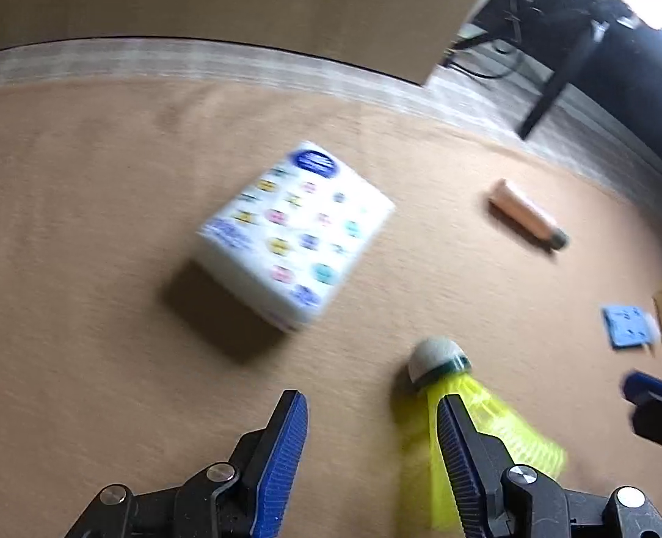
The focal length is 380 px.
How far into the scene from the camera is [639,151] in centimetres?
57.1

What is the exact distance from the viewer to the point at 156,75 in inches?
7.86

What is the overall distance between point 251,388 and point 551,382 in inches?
7.18

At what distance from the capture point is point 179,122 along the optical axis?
187mm

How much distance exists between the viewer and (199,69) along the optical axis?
8.45 inches

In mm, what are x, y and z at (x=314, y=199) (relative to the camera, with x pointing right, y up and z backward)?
(-7, 29, -156)

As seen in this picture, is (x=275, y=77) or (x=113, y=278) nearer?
(x=113, y=278)

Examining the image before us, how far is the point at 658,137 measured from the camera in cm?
55.5

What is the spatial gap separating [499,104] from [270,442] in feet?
1.285

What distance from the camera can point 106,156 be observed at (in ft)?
0.534

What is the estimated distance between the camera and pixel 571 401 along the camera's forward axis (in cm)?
20.0

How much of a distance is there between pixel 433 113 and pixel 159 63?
214 mm

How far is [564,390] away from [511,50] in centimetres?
44.2

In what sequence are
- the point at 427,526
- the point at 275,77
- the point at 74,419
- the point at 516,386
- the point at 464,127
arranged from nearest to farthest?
the point at 74,419
the point at 427,526
the point at 516,386
the point at 275,77
the point at 464,127

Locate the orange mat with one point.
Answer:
(66,253)

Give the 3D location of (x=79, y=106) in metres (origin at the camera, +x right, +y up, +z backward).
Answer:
(-0.149, 0.097, -0.169)

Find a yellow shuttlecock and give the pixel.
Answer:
(487, 424)

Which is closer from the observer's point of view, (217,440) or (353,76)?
(217,440)

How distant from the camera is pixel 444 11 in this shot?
22.6 cm

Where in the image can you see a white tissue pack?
[295,234]
